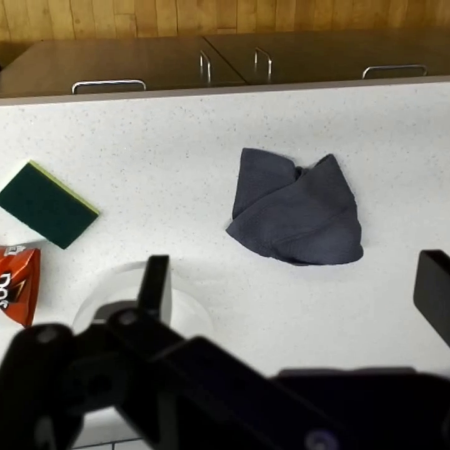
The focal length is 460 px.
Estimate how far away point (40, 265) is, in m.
0.641
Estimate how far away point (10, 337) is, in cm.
69.4
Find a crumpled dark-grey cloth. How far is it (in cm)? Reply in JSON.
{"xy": [297, 219], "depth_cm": 62.0}
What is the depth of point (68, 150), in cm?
56.6
